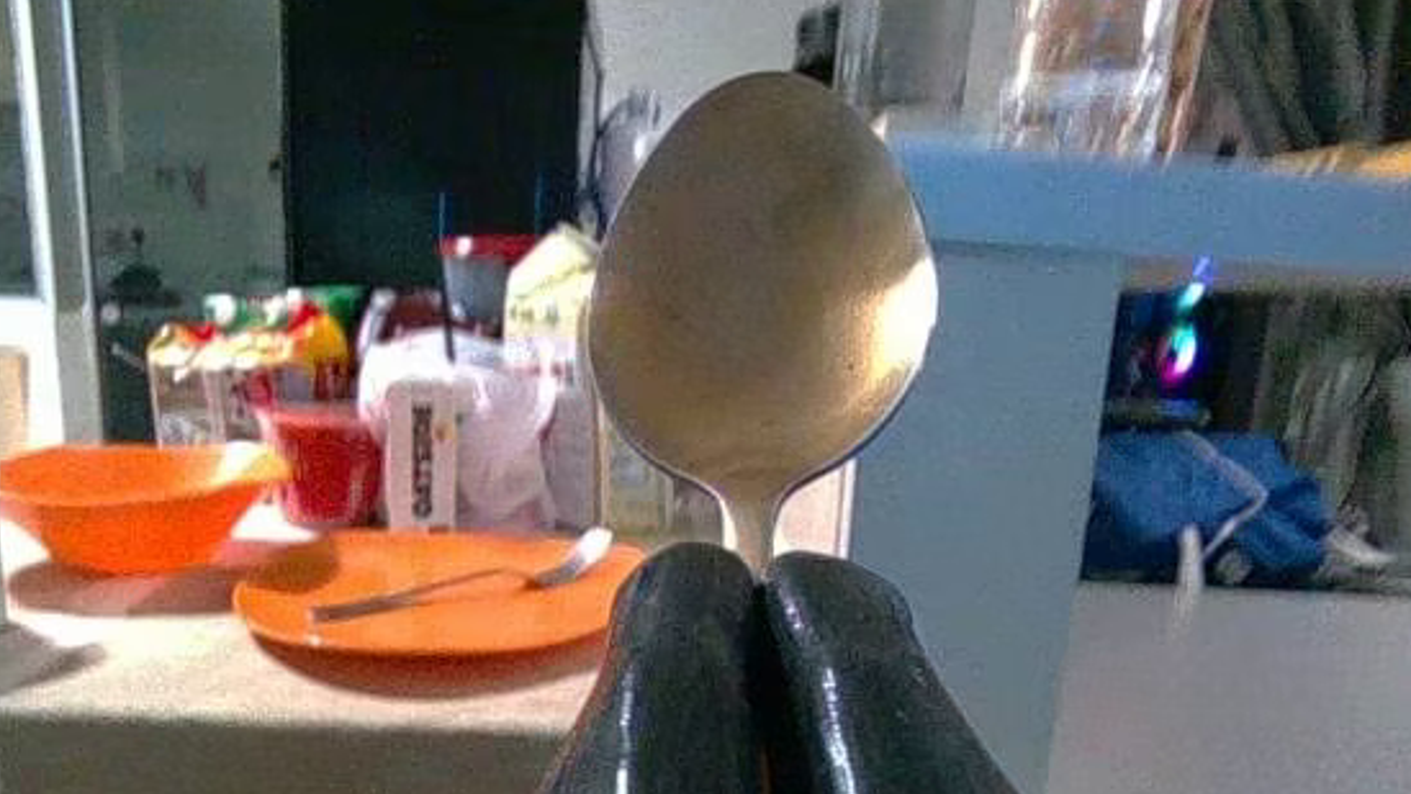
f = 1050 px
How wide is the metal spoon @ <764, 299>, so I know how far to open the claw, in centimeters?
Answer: around 4.6 cm
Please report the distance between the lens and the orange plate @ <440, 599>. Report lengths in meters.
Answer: around 0.570 m
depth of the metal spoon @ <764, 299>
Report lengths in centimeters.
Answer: around 13.3 cm
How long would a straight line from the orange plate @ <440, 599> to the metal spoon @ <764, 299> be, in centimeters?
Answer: around 46.4 cm
